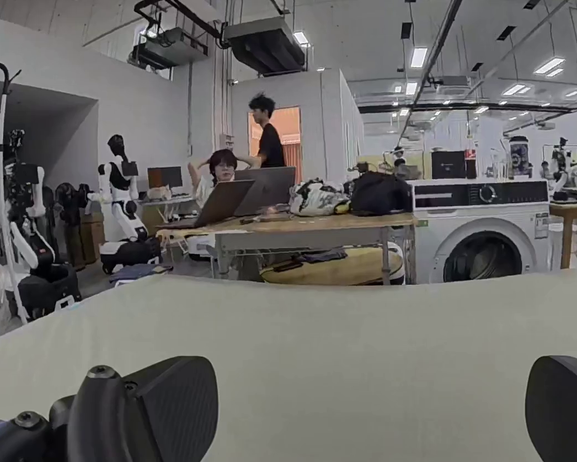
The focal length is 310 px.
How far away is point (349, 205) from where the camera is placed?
1.279 meters

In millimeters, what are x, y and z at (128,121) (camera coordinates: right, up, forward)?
(-2725, 1709, 4674)

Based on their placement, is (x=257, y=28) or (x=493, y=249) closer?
(x=493, y=249)

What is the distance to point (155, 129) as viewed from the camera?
5228 mm

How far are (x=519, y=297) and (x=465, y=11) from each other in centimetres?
837.1

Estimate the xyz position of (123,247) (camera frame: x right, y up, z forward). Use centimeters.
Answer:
(-183.7, -19.9, 324.9)

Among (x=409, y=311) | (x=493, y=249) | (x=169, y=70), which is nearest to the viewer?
(x=409, y=311)

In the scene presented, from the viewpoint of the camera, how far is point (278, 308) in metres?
0.807

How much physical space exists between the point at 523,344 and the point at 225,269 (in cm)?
130.5

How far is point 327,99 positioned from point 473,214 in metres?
5.413

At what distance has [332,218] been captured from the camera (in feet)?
3.953

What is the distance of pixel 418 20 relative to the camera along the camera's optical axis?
6.356 m

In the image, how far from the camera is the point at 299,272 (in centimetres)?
160.9

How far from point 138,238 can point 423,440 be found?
3606mm

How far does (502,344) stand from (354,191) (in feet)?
2.861

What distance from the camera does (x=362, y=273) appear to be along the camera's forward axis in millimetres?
1476

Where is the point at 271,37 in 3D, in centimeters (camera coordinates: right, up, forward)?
(-43.1, 314.7, 457.8)

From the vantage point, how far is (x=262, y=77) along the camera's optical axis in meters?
6.004

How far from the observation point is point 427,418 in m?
0.334

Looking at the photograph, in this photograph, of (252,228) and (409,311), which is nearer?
(409,311)

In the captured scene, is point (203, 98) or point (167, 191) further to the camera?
point (203, 98)

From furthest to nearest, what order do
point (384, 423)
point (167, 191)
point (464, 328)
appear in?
point (167, 191), point (464, 328), point (384, 423)

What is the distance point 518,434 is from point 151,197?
459.8 centimetres
